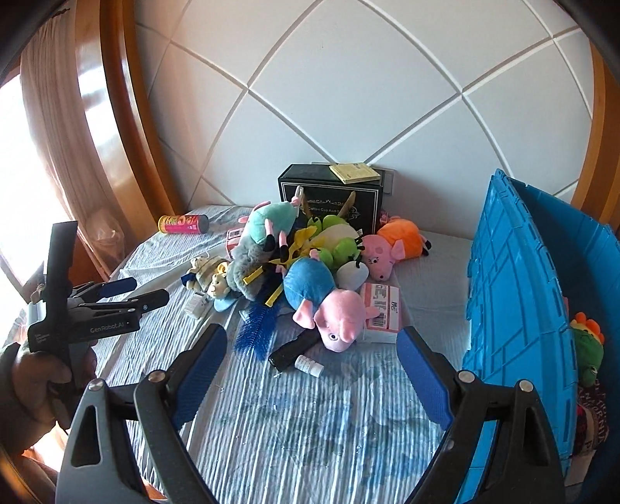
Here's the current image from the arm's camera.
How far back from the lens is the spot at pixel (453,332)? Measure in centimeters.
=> 43.6
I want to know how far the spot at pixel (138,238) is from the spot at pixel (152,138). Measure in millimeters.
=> 636
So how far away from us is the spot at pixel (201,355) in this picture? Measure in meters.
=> 0.089
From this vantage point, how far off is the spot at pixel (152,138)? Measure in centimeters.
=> 68.2
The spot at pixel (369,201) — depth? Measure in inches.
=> 22.7
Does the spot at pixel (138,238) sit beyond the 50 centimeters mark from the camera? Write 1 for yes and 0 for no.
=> 1
